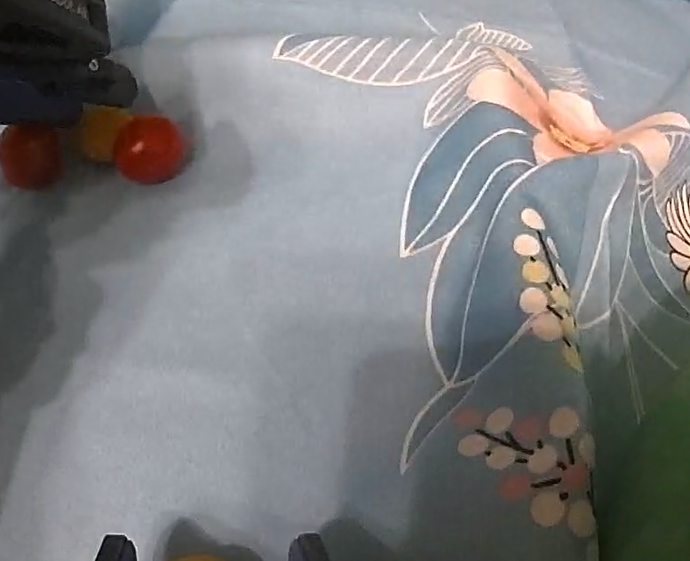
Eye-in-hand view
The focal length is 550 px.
Looking at this photo, is the spot at (8, 203) farther from the camera than the spot at (495, 23)? Format: JSON
Answer: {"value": false}
Camera distance of the spot at (656, 296), in centimeters? Format: JSON
Answer: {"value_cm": 18.3}
What depth would a depth sensor at the camera report for the spot at (167, 535), in centimeters? Format: JSON
Answer: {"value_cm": 12.2}
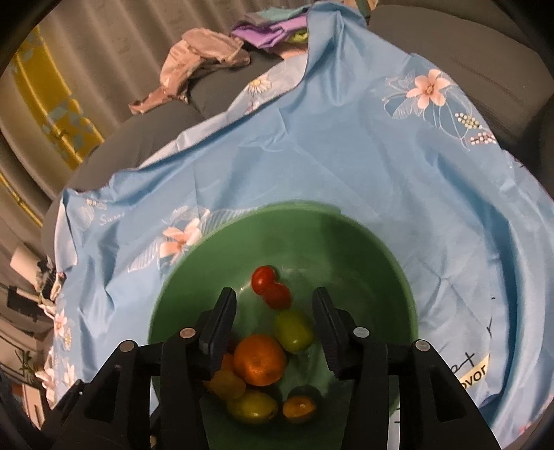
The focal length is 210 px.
Looking at this photo, is the spot at (135, 158) farther from the camera than the spot at (307, 287)? Format: JSON
Answer: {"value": true}
Camera distance of the spot at (263, 377), in centimeters? Format: JSON
Answer: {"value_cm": 14.0}
What depth would a depth sensor at the camera report for the spot at (207, 322), in centimeters? Format: JSON
Answer: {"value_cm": 8.6}
